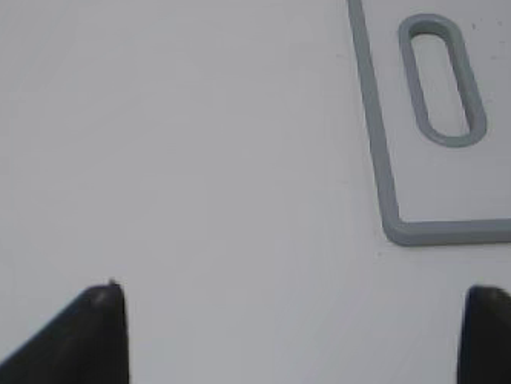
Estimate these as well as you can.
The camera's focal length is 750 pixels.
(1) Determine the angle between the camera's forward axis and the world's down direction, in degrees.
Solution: 36 degrees.
